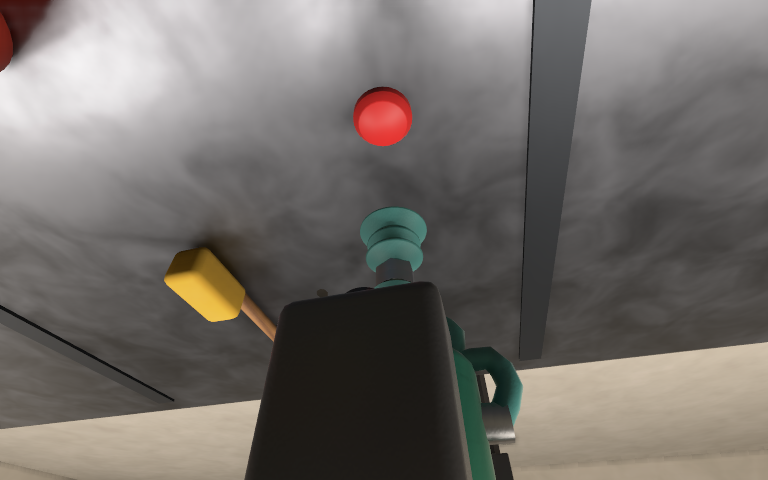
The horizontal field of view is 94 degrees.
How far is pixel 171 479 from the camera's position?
184.85 inches

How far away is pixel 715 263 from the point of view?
11.67 inches

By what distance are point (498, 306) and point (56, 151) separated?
344 millimetres

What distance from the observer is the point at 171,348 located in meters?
0.390

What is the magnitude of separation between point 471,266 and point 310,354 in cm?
24.8

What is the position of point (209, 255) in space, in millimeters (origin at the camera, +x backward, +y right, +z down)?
(-261, -126, 11)

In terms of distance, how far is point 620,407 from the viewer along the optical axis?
9.688 feet

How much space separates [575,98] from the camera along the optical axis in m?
0.190

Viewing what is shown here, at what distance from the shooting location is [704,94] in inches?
7.59

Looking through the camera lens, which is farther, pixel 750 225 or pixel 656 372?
pixel 656 372

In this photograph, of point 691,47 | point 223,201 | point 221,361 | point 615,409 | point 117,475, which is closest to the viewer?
point 691,47

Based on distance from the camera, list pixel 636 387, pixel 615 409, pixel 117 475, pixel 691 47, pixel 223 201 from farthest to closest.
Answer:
1. pixel 117 475
2. pixel 615 409
3. pixel 636 387
4. pixel 223 201
5. pixel 691 47

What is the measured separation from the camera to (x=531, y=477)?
14.201 feet

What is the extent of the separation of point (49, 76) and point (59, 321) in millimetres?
272

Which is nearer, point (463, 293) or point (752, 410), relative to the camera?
point (463, 293)

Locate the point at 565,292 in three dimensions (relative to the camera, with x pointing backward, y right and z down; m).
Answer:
(-0.324, 0.162, 0.047)

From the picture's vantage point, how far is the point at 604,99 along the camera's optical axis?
0.194 m

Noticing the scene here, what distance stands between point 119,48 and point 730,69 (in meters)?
0.302

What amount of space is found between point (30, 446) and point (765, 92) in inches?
211.57

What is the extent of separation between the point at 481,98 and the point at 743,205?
21.2cm

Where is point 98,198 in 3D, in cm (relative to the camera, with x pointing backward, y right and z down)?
(-23.9, -18.8, -2.7)

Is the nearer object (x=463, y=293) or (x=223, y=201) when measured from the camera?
(x=223, y=201)

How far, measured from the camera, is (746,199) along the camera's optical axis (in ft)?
0.809
